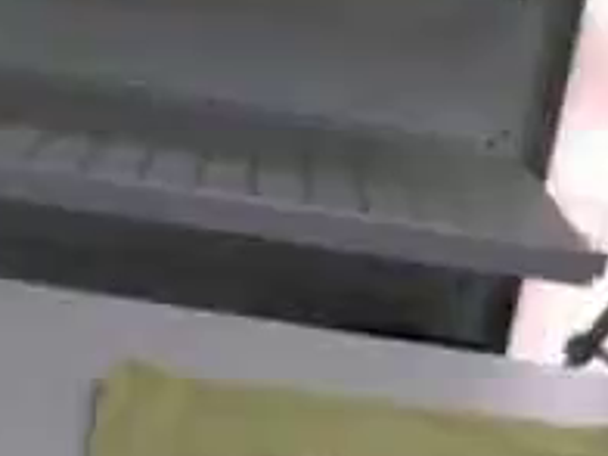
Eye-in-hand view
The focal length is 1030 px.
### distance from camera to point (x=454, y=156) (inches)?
It's 52.0in away.

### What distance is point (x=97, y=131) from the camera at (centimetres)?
116.9cm.

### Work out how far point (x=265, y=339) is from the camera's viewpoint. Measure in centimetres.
It's about 57.9cm away.

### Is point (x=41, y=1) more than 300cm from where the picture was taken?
nope

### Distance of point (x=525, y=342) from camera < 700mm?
nope

